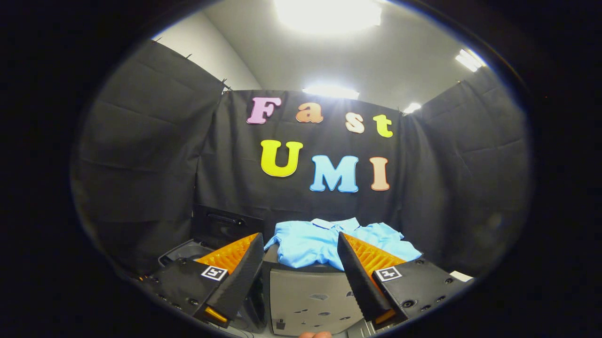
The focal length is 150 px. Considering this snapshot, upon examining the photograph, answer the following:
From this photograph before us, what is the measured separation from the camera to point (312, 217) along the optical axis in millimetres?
1056

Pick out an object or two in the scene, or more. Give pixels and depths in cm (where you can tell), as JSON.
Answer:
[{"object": "grey box-shaped stand", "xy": [310, 295]}, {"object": "light blue shirt", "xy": [324, 241], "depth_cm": 34.2}, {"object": "washing machine", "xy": [188, 251], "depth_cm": 45.9}]

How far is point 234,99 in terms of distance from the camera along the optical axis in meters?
1.139

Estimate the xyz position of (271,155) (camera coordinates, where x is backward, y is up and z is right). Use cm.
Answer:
(-113.0, 17.1, -25.8)

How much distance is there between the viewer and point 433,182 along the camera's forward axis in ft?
2.618

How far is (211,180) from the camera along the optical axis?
974mm

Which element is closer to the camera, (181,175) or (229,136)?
(181,175)

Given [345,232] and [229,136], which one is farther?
[229,136]

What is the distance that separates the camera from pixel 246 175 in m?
1.069

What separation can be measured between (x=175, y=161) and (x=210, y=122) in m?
0.503

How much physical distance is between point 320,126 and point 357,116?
1.169 ft

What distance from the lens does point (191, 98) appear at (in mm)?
781

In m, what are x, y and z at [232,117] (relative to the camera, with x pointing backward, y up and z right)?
(-1.103, 0.561, -0.610)

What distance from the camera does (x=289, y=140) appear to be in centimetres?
115.9

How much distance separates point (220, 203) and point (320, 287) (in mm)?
987

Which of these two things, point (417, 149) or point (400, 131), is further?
point (400, 131)

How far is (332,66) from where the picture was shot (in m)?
1.881

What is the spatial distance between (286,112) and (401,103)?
8.614ft
